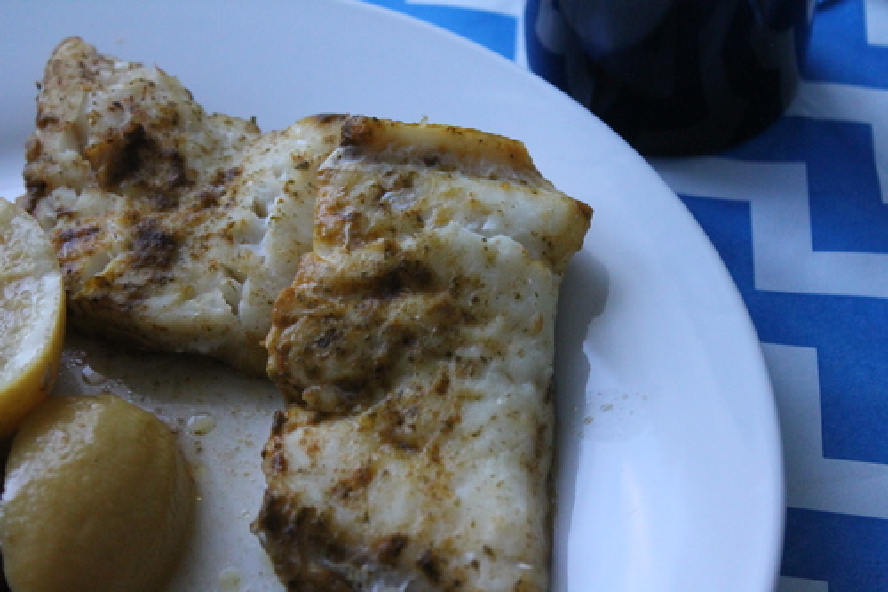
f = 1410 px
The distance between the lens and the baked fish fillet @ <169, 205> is 15.0 in.
